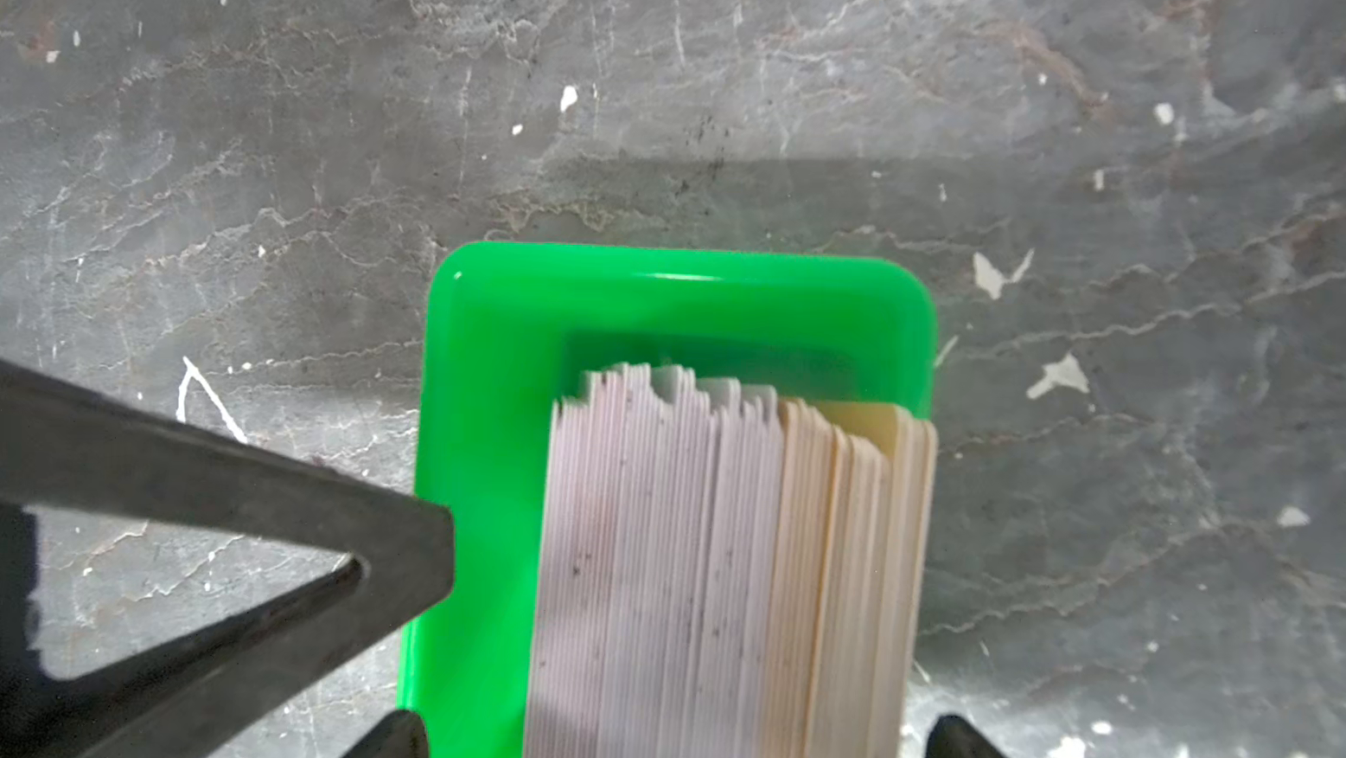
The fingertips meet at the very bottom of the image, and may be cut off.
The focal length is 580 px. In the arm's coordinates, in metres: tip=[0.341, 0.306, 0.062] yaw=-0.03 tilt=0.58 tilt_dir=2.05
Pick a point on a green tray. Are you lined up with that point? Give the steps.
Green tray: pixel (543, 286)
Where the gripper would land: (671, 741)
Offset right in the picture ≈ -0.030 m
Offset up in the picture ≈ 0.074 m
Picture right, in the arm's axes = (cos(yaw), sin(yaw)) = (cos(-0.03), sin(-0.03)) = (1.000, -0.030)
Picture up, in the arm's axes = (-sin(yaw), cos(yaw)) = (0.030, 1.000)
Move = offset right × picture right + offset up × picture up = -0.030 × (1.000, -0.030) + 0.074 × (0.030, 1.000) = (-0.028, 0.075) m
New position = tip + move = (0.341, 0.306) + (-0.028, 0.075) = (0.313, 0.381) m
Length of the move = √((-0.028)² + 0.075²) = 0.080 m
Lined up (within 0.02 m)? 0.080 ≥ 0.02, so no
